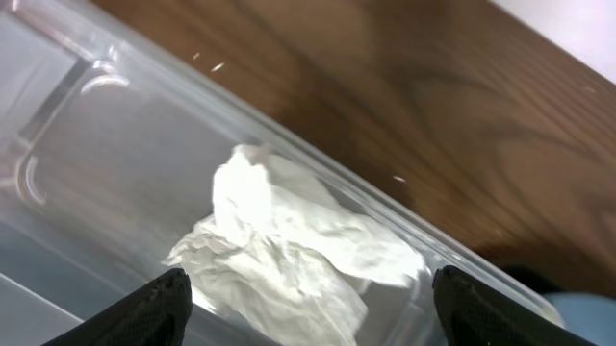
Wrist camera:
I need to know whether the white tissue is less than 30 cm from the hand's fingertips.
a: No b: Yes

b: Yes

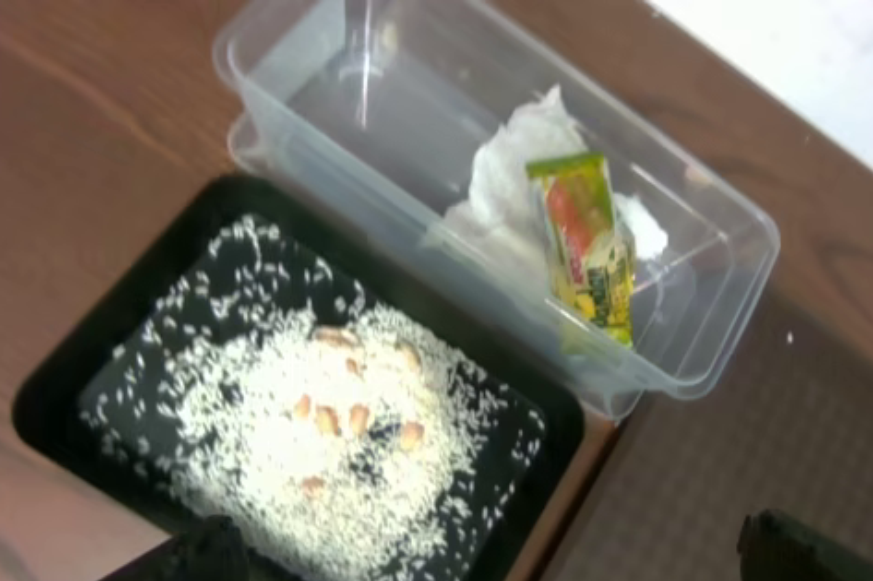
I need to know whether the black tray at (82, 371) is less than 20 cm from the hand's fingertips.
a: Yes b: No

b: No

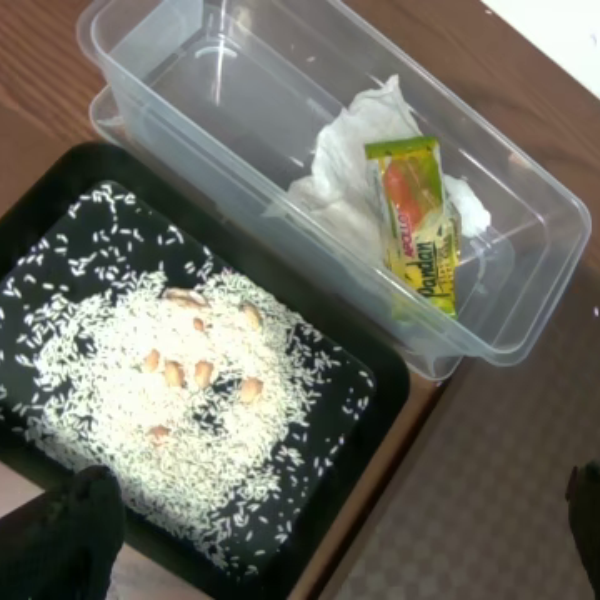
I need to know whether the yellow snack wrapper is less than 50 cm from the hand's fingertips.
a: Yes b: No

a: Yes

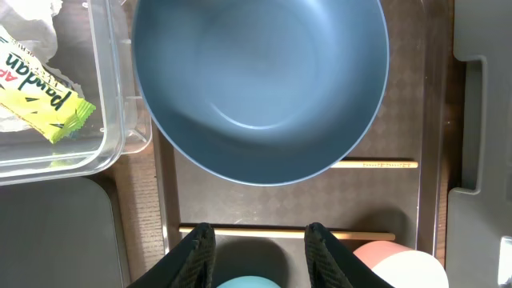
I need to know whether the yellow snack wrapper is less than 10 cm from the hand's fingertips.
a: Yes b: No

b: No

